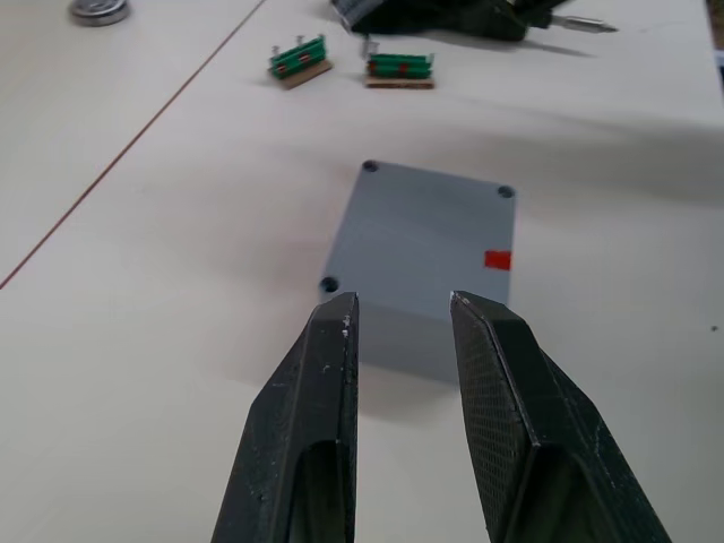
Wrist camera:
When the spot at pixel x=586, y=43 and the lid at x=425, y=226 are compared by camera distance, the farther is the spot at pixel x=586, y=43.
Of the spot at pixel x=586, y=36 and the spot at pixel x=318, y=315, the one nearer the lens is the spot at pixel x=318, y=315.
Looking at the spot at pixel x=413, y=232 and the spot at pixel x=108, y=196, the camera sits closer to the spot at pixel x=413, y=232.
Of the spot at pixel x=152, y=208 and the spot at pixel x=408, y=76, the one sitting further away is the spot at pixel x=408, y=76.
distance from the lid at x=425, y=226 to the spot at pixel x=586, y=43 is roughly 30.2cm
